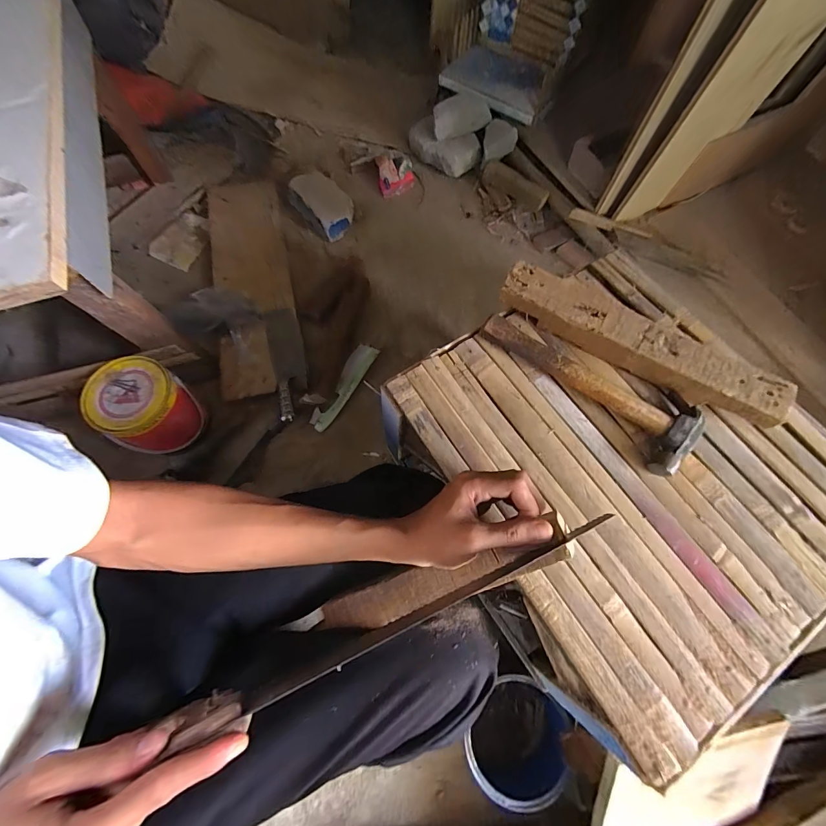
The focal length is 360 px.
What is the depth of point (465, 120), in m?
0.93
